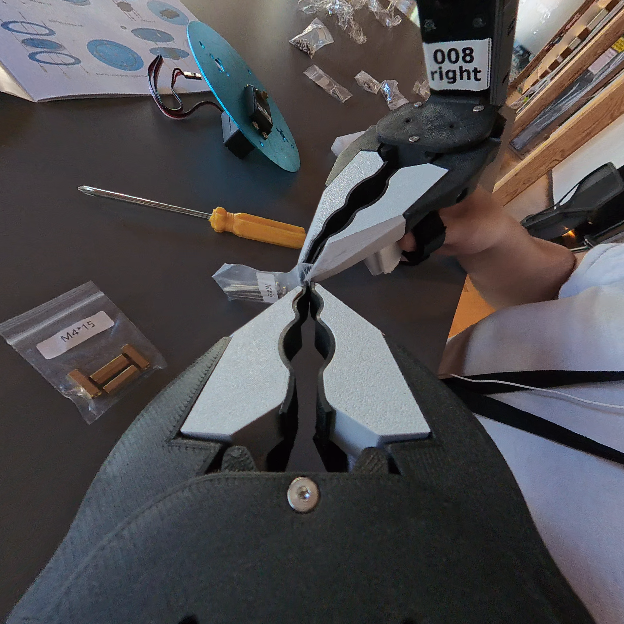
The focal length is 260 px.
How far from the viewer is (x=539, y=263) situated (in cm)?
23.8

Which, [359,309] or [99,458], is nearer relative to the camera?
[99,458]

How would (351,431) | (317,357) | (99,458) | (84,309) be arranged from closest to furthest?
(351,431) < (99,458) < (84,309) < (317,357)

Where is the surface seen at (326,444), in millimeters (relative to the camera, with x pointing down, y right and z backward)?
(77, 9, -154)

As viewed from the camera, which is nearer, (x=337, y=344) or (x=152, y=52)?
(x=337, y=344)

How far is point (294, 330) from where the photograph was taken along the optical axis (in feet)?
0.337

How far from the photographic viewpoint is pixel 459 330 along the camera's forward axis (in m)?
2.025

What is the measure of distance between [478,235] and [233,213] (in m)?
0.185

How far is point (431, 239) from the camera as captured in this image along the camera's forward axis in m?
0.166

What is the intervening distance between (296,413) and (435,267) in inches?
8.41

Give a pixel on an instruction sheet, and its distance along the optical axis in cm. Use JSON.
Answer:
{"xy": [75, 44], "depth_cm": 21.2}

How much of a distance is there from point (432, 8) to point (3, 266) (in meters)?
0.257

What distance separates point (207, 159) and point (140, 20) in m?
0.189

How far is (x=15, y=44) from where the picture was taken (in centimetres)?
18.9

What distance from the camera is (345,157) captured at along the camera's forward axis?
18.1cm

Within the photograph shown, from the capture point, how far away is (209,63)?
0.598 feet

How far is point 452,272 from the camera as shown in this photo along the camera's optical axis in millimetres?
285

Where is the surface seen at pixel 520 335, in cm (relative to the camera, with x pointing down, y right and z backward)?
(1.8, 16.3, -20.7)

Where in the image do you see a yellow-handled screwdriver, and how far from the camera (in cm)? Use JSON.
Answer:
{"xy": [214, 214], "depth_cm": 18.0}
